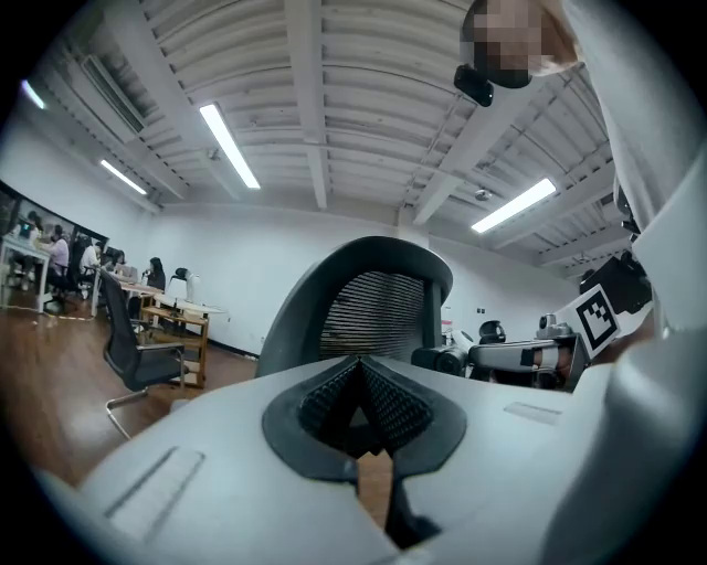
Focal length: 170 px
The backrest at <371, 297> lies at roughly 159 millimetres from the camera.
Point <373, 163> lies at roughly 1991 millimetres from the camera.
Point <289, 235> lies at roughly 2689 millimetres from the camera.
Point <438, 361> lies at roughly 151 millimetres from the camera.
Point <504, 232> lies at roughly 2583 millimetres from the camera.
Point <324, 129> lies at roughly 1484 millimetres from the camera.
